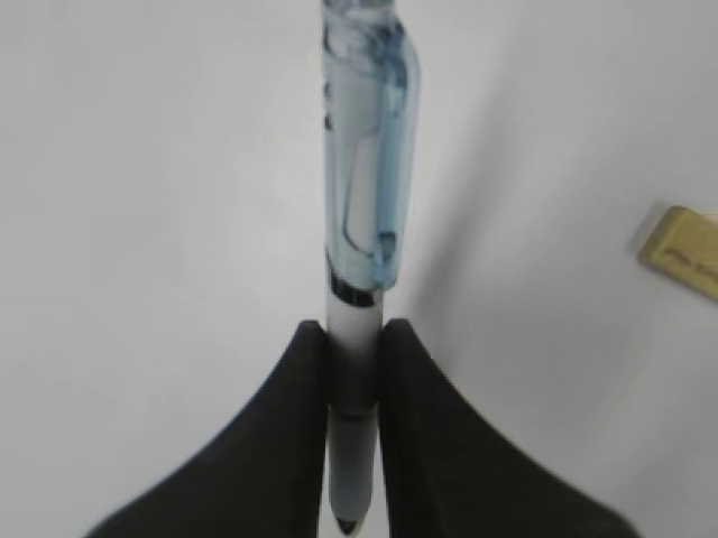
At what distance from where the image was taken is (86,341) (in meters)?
0.22

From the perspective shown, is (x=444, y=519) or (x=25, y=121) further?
(x=25, y=121)

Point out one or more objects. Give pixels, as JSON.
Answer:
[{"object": "clear blue pen", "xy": [364, 179]}]

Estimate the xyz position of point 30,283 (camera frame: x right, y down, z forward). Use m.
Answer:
(-0.129, 0.013, 0.217)

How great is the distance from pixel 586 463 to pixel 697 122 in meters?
0.12

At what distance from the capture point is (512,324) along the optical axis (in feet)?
0.65

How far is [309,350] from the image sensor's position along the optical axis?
102mm

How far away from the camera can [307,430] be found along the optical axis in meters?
0.08

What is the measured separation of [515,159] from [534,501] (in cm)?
14.6

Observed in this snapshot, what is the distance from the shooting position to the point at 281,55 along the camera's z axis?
194mm

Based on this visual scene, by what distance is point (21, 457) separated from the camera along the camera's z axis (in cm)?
22.8

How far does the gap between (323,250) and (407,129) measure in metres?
0.05

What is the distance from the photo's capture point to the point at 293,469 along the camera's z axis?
6.8cm

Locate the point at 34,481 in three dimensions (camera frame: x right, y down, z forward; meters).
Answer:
(-0.135, 0.096, 0.229)

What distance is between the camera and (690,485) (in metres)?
0.20

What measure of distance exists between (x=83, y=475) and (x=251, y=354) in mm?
89

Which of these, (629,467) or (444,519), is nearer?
(444,519)
